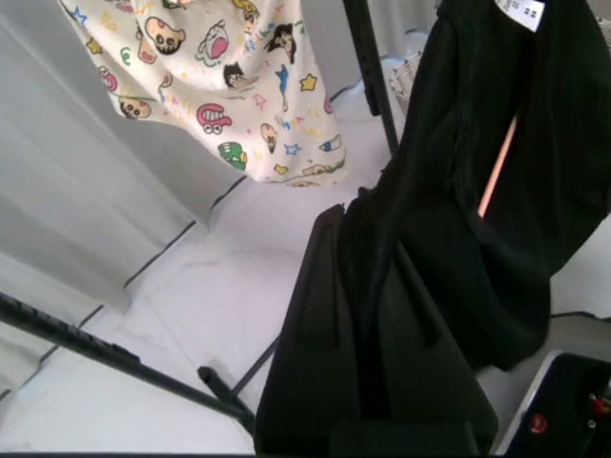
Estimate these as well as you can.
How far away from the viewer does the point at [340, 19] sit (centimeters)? 151.6 centimeters
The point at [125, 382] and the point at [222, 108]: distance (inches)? 38.8 inches
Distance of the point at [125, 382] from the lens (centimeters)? 124.9 centimeters
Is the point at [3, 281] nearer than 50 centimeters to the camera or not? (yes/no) no
